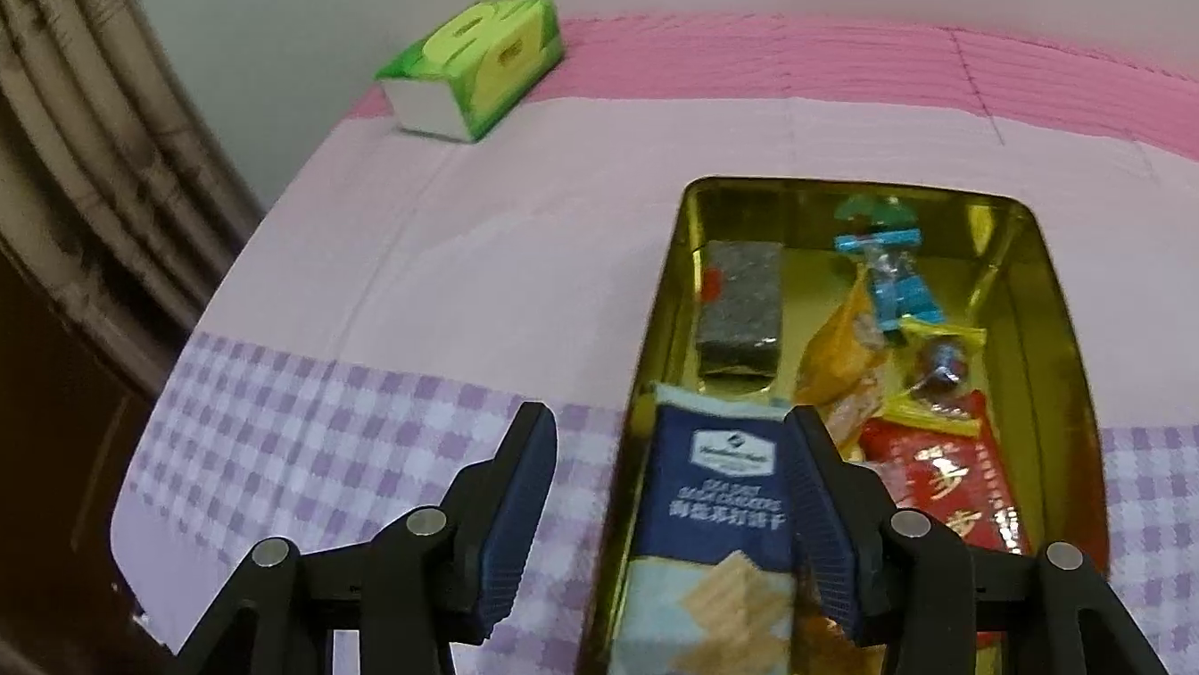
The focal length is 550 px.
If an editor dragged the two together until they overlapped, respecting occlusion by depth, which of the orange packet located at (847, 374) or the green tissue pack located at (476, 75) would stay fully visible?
The orange packet

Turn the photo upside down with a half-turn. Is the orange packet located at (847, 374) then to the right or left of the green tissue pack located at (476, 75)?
Left

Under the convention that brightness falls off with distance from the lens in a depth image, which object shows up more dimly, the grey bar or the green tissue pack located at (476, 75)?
The green tissue pack

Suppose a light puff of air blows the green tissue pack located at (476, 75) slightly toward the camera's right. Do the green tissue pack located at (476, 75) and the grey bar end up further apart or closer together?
Closer together

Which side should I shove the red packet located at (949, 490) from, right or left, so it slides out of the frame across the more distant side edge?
Right

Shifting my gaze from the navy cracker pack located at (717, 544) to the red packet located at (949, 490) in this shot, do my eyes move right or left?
Right

